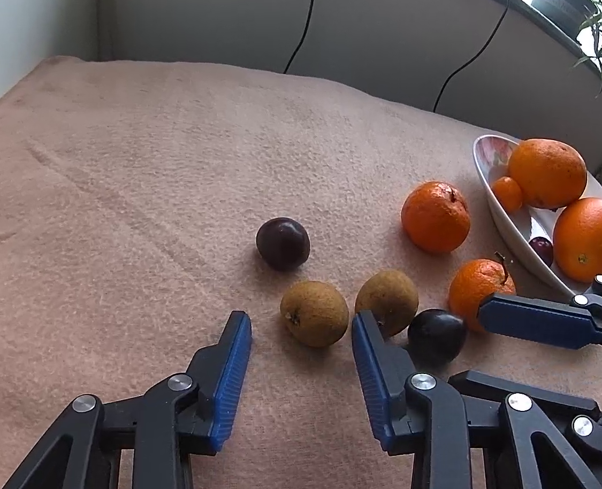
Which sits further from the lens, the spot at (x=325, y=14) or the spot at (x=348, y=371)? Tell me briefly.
The spot at (x=325, y=14) is farther.
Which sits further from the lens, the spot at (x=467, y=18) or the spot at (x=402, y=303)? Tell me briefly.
The spot at (x=467, y=18) is farther.
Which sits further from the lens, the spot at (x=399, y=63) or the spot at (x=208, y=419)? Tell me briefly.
The spot at (x=399, y=63) is farther.
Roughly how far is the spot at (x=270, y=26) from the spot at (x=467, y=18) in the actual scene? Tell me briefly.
Somewhere around 28.1 cm.
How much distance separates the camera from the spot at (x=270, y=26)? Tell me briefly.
Roughly 34.2 cm from the viewpoint.
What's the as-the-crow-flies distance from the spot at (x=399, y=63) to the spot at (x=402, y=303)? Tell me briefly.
My estimate is 39.9 cm.
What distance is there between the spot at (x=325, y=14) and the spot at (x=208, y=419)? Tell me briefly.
Approximately 42.4 cm.
